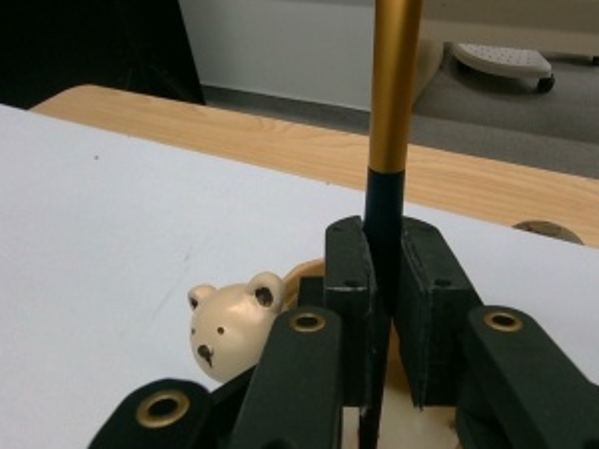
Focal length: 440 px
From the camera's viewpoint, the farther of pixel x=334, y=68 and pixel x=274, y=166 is pixel x=334, y=68.
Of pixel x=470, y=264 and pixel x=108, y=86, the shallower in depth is pixel x=470, y=264.
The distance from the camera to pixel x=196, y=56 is 1.63 m.
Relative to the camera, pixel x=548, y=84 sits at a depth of 1.54 m.
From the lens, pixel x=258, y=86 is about 1.59 m away.
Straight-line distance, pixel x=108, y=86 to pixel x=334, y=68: 0.68 m.
